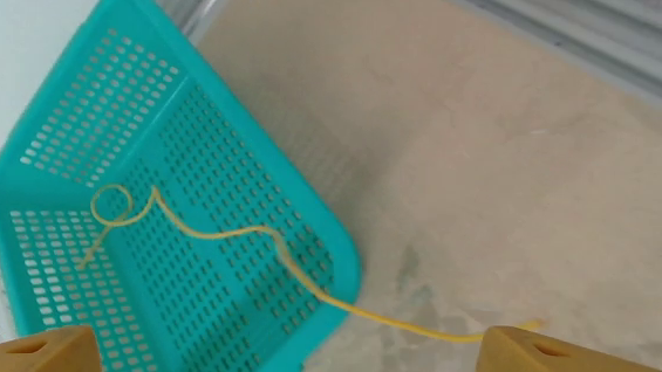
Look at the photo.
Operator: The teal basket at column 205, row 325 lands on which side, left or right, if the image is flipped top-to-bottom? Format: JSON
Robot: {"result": "left"}
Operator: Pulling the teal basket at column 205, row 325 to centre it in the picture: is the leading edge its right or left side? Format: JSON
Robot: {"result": "right"}
